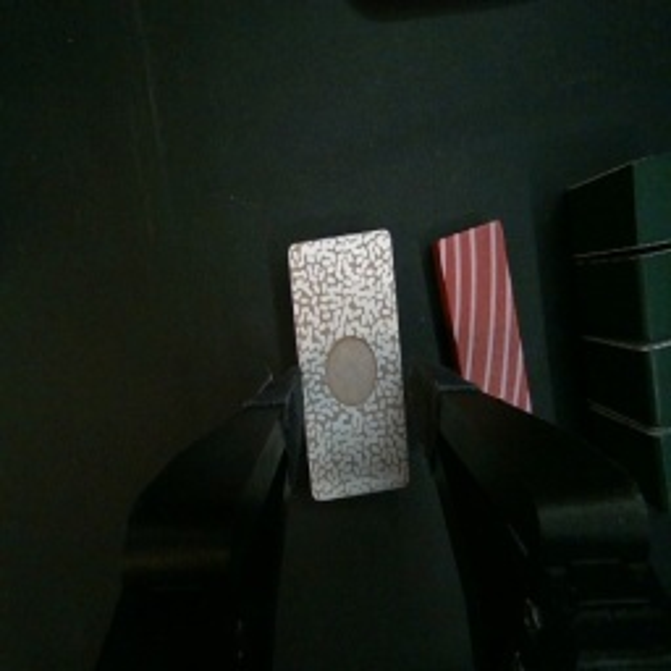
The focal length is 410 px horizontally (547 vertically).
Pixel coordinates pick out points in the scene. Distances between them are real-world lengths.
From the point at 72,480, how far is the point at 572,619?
0.560 feet

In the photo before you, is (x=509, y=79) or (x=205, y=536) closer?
(x=205, y=536)

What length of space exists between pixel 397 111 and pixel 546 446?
0.384 feet

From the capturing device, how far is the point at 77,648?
6.32 inches

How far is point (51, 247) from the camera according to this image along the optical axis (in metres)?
0.16

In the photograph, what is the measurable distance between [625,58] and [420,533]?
16.8 cm

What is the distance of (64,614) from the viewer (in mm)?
160

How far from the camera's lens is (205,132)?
0.527ft

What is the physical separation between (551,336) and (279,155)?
12.3 cm

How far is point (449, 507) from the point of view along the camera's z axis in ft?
0.38

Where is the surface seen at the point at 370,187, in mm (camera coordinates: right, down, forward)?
(13, -43, 164)

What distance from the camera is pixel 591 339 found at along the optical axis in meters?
0.16

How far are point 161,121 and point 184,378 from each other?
7.6 cm

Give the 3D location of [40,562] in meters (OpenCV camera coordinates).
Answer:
(-0.116, 0.067, 0.160)

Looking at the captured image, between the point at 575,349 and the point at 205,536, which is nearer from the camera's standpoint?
the point at 205,536

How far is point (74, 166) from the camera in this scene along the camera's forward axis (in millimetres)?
159

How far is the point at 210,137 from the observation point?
0.528ft

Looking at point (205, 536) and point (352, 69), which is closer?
point (205, 536)

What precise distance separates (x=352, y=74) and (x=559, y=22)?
0.09 meters

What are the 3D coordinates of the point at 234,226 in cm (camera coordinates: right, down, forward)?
(-4.0, -3.1, 16.2)

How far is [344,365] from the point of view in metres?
0.14
